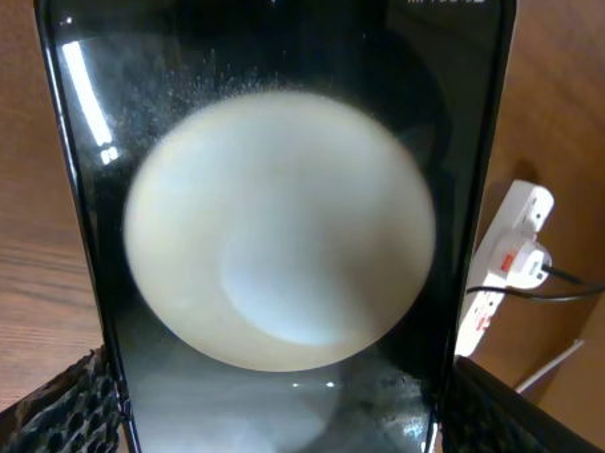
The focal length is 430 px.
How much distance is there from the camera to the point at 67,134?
0.239 ft

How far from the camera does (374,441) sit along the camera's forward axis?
0.329ft

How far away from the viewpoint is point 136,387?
0.091 meters

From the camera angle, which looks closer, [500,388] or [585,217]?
[500,388]

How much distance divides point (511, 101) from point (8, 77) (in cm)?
40.6

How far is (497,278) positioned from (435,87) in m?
0.440

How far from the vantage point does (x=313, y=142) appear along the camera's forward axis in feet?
0.240

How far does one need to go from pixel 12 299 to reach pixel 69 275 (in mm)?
32

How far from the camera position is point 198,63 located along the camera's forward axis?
6.9 centimetres

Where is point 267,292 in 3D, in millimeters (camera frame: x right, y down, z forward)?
(-7, 13, 83)

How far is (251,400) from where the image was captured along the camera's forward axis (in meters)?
0.094

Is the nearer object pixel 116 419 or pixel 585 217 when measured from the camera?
pixel 116 419

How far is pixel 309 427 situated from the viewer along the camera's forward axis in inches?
3.83

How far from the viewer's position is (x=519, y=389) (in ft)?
2.256

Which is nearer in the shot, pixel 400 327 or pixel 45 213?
pixel 400 327

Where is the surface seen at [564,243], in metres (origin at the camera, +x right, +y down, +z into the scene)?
(0.353, 0.023, 0.589)

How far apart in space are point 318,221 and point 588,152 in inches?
22.86

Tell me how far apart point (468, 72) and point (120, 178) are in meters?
0.061

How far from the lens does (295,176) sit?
7.5cm

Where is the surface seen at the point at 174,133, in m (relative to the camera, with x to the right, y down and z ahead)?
(-0.022, -0.016, 0.072)

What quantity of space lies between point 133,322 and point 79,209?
25mm

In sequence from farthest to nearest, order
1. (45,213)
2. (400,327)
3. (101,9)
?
(45,213), (400,327), (101,9)

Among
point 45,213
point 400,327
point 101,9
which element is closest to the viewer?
point 101,9
